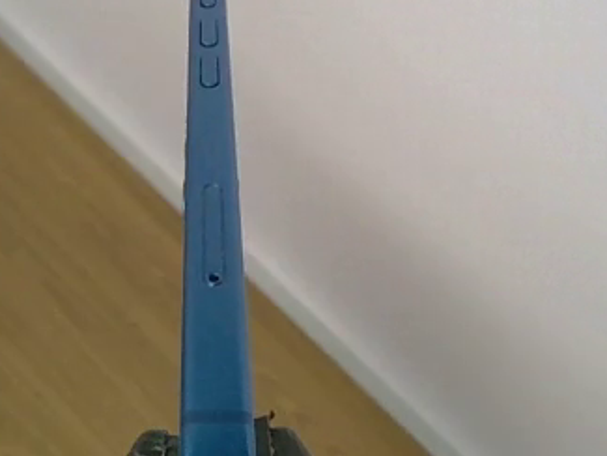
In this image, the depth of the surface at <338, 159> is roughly 19.7 inches.
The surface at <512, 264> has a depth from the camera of 18.4 inches.
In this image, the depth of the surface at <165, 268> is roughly 20.3 inches.
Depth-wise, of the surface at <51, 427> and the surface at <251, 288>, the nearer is the surface at <51, 427>.
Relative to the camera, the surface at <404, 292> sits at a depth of 20.5 inches.
